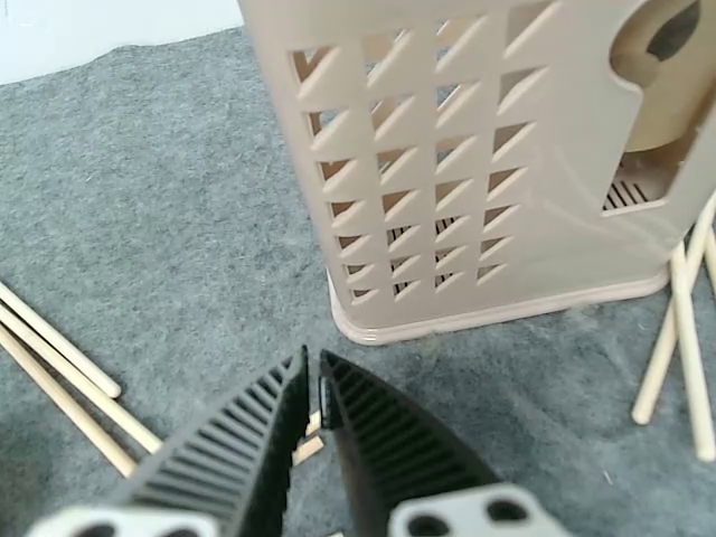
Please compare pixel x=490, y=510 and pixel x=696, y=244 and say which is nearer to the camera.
Pixel x=490, y=510.
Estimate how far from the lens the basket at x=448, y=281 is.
~7.1in.
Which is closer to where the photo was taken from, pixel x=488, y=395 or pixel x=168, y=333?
Pixel x=488, y=395.
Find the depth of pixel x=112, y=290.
~9.4in.
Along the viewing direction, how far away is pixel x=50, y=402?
~8.3in.
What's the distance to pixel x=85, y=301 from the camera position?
~9.4in.
